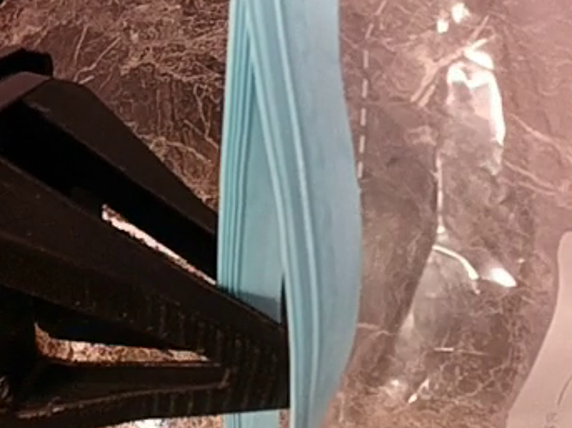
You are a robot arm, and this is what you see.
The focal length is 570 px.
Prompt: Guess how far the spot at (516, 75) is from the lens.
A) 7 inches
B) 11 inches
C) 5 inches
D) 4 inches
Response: B

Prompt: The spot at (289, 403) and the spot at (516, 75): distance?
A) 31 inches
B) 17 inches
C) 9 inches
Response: C

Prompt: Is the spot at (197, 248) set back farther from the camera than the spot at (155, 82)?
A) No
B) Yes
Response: A

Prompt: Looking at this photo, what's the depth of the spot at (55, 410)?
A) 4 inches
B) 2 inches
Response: A

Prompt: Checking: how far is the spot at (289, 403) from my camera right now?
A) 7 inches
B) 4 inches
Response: B

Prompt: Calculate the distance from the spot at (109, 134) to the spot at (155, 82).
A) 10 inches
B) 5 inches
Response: A

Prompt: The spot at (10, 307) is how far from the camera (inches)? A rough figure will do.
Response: 4 inches

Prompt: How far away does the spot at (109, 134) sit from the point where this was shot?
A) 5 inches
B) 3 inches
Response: A

